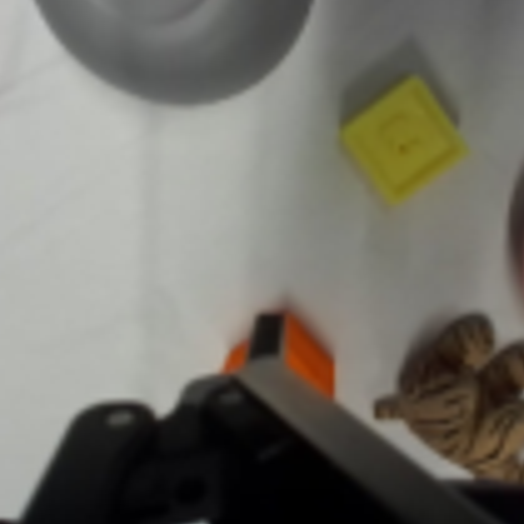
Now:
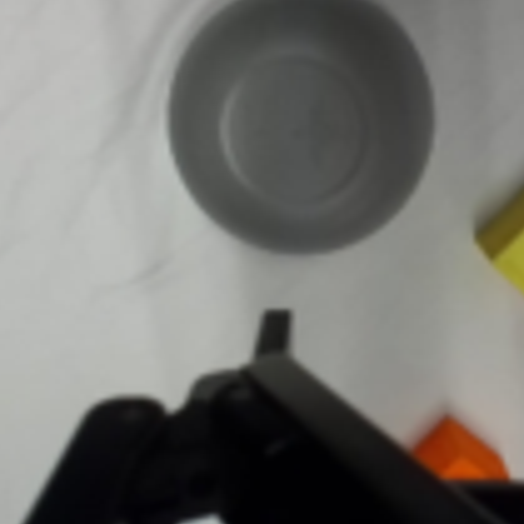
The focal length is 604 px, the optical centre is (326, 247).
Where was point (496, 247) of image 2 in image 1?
[350, 121]
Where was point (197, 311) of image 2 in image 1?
[38, 148]
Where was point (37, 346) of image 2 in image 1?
out of view
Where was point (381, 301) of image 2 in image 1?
[234, 172]
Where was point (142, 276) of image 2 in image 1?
out of view
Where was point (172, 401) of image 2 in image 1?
[0, 243]
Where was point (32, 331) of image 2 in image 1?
out of view
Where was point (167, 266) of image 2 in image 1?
[11, 92]
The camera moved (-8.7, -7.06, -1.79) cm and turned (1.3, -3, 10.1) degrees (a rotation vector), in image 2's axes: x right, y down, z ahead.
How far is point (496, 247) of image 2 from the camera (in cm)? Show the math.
Match in image 1: (350, 121)
Lens distortion: small
Corrected for the turn = (350, 121) rotated by (-1.3, 3, -10.1) degrees = (360, 130)
Shift in x = 360 - 496 = -136 px
Pixels from centre = 360 - 326 = 34 px
Depth = (focal length * move right - pixels from centre * move ahead) / shift = (604 * (-8.7) - 34 * (-1.79)) / (-136) = (-5254.8 - (-60.86)) / (-136) = -5193.94 / (-136) = 38.2 cm
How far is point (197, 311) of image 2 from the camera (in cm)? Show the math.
Match in image 1: (38, 148)
Lens distortion: small
Corrected for the turn = (38, 148) rotated by (-1.3, 3, -10.1) degrees = (65, 212)
Shift in x = 65 - 197 = -132 px
Pixels from centre = 65 - 326 = -261 px
Depth = (focal length * move right - pixels from centre * move ahead) / shift = (604 * (-8.7) - (-261) * (-1.79)) / (-132) = (-5254.8 - 467.19) / (-132) = -5721.99 / (-132) = 43.3 cm
